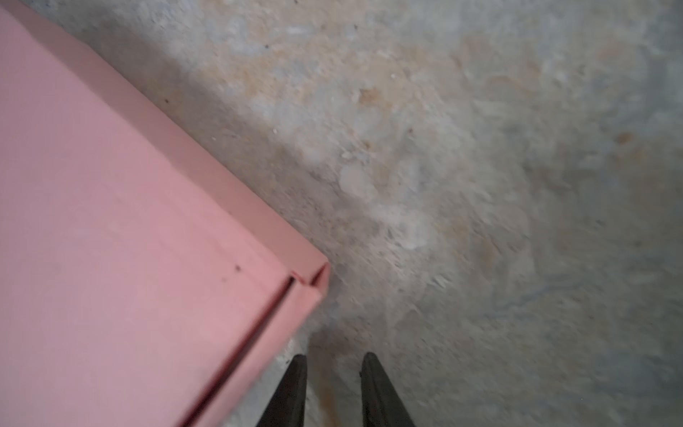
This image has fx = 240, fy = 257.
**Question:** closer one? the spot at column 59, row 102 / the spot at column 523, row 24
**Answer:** The spot at column 59, row 102 sits closer.

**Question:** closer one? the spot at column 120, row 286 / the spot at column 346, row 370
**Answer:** The spot at column 120, row 286 sits closer.

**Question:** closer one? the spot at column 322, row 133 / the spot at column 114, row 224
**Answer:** The spot at column 114, row 224 sits closer.

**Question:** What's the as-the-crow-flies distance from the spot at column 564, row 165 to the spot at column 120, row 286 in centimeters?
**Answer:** roughly 15.4 cm

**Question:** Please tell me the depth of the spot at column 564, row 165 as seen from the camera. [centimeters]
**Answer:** It's about 9.6 cm away.

